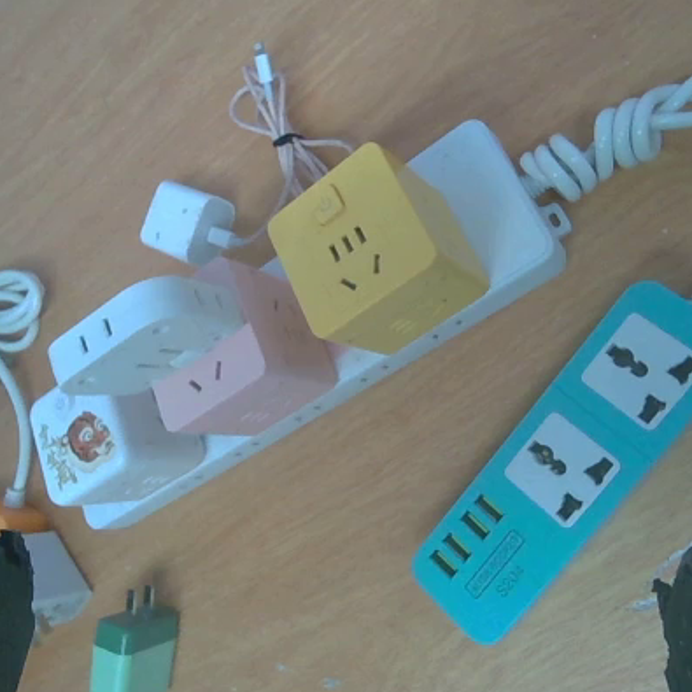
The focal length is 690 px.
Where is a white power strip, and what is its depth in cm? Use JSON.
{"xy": [514, 233], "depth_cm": 29.3}
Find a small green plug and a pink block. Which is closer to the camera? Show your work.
Small green plug: at (132, 652), depth ≈ 35.7 cm
Pink block: at (272, 365), depth ≈ 28.1 cm
Compare the depths: 28.1 < 35.7
Answer: pink block
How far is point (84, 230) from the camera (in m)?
0.477
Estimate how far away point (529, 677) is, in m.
0.294
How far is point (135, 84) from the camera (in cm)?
47.2
